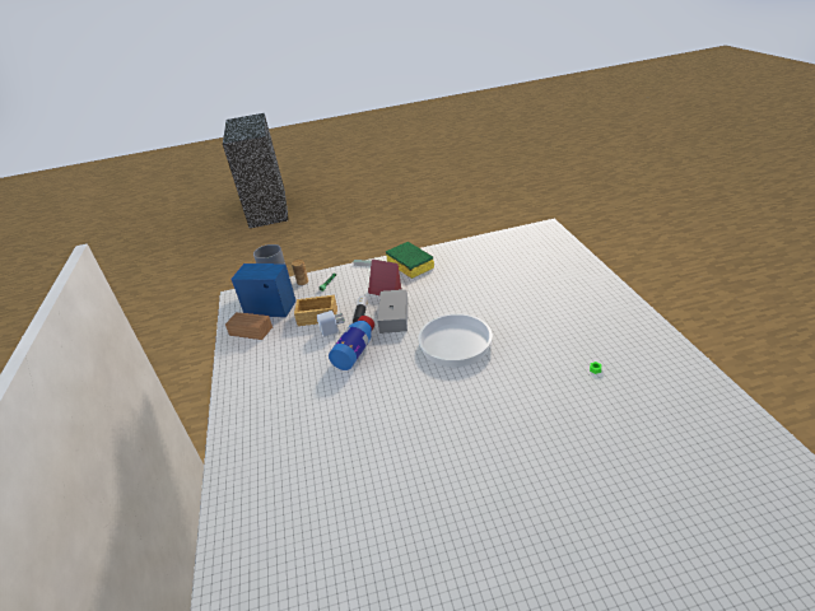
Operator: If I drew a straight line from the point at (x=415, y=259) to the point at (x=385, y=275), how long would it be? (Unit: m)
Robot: 0.08
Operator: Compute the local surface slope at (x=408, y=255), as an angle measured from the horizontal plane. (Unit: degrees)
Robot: 0
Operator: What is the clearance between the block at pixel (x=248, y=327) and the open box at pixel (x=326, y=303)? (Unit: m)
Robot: 0.05
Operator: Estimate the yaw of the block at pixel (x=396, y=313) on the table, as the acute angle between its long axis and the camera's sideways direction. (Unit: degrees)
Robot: 89
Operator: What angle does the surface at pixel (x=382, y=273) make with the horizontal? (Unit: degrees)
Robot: 61
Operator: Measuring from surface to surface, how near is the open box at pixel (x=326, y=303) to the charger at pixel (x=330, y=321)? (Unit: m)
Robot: 0.01
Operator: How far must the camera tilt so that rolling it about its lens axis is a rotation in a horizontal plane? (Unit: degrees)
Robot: 55
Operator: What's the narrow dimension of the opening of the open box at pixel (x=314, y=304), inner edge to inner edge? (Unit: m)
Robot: 0.04
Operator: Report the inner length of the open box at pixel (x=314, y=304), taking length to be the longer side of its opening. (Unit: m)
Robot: 0.06
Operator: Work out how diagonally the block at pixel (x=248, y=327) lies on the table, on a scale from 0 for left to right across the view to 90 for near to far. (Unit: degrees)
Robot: 18
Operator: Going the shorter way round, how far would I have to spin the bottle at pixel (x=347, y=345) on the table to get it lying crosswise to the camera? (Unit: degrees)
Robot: 68
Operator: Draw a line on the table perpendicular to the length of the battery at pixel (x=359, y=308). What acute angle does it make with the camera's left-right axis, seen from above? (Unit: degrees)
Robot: 9
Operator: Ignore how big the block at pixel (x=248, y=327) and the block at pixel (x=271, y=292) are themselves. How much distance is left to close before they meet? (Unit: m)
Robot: 0.02
